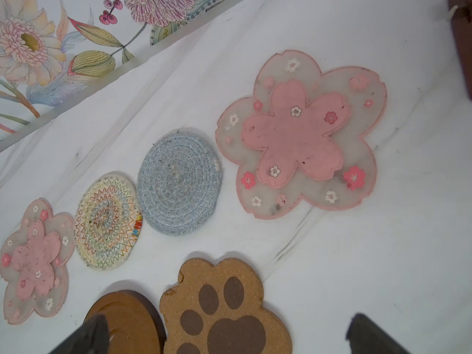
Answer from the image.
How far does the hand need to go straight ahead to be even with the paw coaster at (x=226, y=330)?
7.8 cm
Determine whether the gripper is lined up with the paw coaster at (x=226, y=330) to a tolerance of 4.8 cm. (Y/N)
N
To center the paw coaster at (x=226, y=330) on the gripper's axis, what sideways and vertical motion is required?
0.3 cm right and 11.2 cm down
